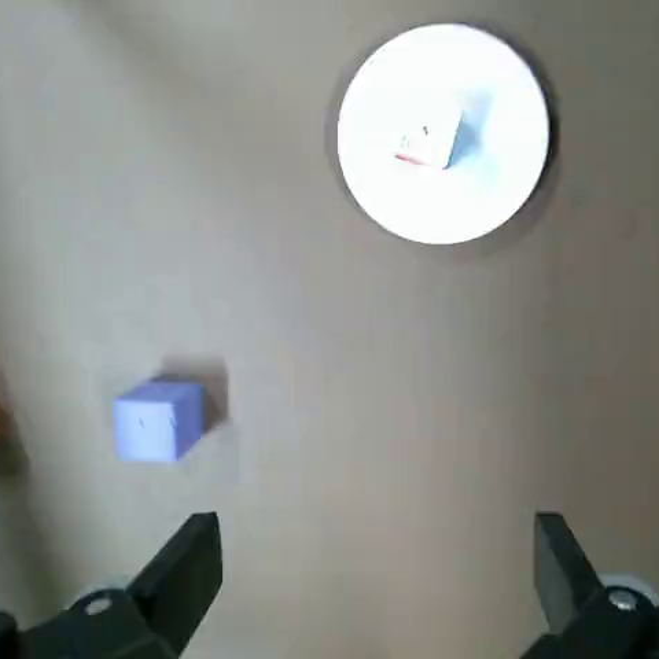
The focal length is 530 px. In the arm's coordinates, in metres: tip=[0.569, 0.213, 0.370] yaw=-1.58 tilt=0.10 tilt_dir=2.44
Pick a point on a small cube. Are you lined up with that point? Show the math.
Small cube: at (430, 133)
Going straight down, the gripper lands at: (426, 316)
Offset right in the image ≈ 0.007 m
Offset up in the image ≈ 0.161 m
Image right, in the arm's axes = (cos(yaw), sin(yaw)) = (cos(-1.58), sin(-1.58)) = (-0.009, -1.000)
Image up, in the arm's axes = (-sin(yaw), cos(yaw)) = (1.000, -0.009)
Move = offset right * image right + offset up * image up = 0.007 * (-0.009, -1.000) + 0.161 * (1.000, -0.009) = (0.161, -0.008) m
New position = tip + move = (0.569, 0.213) + (0.161, -0.008) = (0.730, 0.205) m
Distance to move = sqrt(0.161^2 + (-0.008)^2) = 0.161 m
Lined up (within 0.02 m)? 0.161 >= 0.02, so no
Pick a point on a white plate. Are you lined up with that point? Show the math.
White plate: at (512, 186)
Going straight down, the gripper lands at: (426, 316)
Offset right in the image ≈ 0.079 m
Offset up in the image ≈ 0.121 m
Image right, in the arm's axes = (cos(yaw), sin(yaw)) = (cos(-1.58), sin(-1.58)) = (-0.009, -1.000)
Image up, in the arm's axes = (-sin(yaw), cos(yaw)) = (1.000, -0.009)
Move = offset right * image right + offset up * image up = 0.079 * (-0.009, -1.000) + 0.121 * (1.000, -0.009) = (0.120, -0.080) m
New position = tip + move = (0.569, 0.213) + (0.120, -0.080) = (0.689, 0.133) m
Distance to move = sqrt(0.120^2 + (-0.080)^2) = 0.144 m
Lined up (within 0.02 m)? 0.144 >= 0.02, so no
